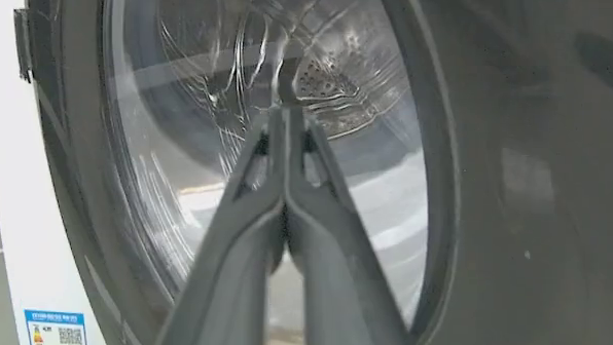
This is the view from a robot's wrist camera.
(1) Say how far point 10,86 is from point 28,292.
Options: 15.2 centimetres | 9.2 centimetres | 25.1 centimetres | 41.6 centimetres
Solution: 25.1 centimetres
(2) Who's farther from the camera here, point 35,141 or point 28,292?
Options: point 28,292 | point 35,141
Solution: point 28,292
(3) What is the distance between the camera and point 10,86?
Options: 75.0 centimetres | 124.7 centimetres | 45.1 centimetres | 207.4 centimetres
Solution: 45.1 centimetres
